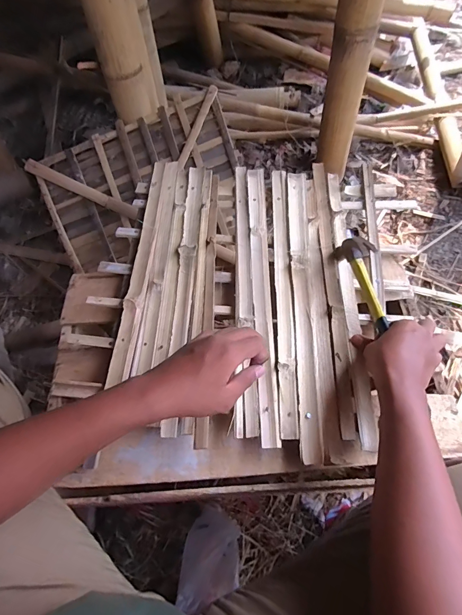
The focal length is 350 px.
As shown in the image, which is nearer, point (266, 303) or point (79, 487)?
point (79, 487)

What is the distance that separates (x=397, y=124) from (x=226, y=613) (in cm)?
145.2

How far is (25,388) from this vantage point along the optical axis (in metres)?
0.872

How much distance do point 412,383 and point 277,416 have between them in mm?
170

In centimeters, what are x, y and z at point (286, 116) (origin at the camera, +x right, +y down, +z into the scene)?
(18.0, -61.6, 113.6)

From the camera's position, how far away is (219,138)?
34.95 inches

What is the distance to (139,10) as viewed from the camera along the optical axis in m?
0.836

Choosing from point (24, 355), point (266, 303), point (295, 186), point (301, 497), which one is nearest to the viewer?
point (266, 303)

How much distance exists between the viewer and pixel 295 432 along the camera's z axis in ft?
1.521

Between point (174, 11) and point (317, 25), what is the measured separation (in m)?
0.559

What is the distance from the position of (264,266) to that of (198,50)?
121.7cm

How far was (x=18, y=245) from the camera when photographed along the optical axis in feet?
3.486

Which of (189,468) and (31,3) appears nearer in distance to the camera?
(189,468)

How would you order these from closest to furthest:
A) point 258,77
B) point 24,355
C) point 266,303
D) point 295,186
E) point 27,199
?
point 266,303, point 295,186, point 24,355, point 27,199, point 258,77

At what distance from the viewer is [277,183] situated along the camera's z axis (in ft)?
2.226

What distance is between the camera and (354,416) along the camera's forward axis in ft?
1.554

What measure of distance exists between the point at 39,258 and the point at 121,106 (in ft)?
1.615

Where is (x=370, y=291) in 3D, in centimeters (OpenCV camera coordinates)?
(20.3, -2.3, 51.5)

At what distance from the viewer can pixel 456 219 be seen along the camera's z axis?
3.577 feet

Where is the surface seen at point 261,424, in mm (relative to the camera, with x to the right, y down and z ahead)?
(40, 153, 464)

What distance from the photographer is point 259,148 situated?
124.8cm

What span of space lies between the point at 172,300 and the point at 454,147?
108.8 centimetres

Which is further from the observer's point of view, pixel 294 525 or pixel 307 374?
pixel 294 525
